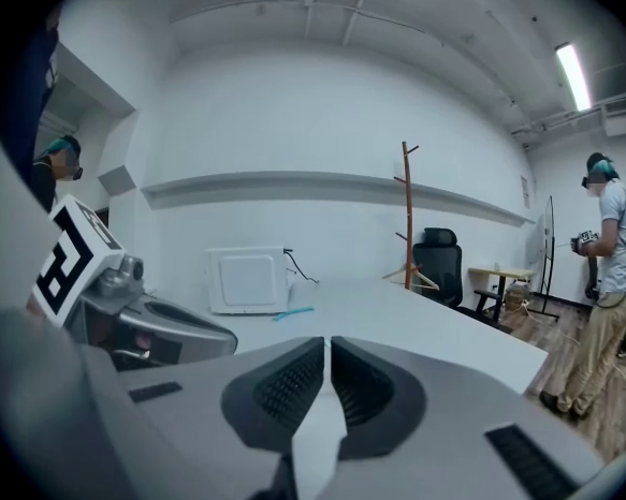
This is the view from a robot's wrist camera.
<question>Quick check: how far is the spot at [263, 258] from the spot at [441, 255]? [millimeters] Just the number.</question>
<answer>1432</answer>
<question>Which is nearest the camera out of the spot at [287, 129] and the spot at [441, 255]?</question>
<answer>spot at [287, 129]</answer>
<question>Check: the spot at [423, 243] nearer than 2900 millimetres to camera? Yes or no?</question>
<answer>yes</answer>
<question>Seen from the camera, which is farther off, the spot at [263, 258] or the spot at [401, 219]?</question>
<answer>spot at [401, 219]</answer>
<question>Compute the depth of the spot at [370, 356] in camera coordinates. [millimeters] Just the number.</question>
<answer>68</answer>
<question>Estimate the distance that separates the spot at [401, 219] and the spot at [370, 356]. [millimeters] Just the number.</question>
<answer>1387</answer>
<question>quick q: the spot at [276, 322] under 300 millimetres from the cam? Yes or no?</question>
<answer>no</answer>
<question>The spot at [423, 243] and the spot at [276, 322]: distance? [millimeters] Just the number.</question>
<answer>1318</answer>
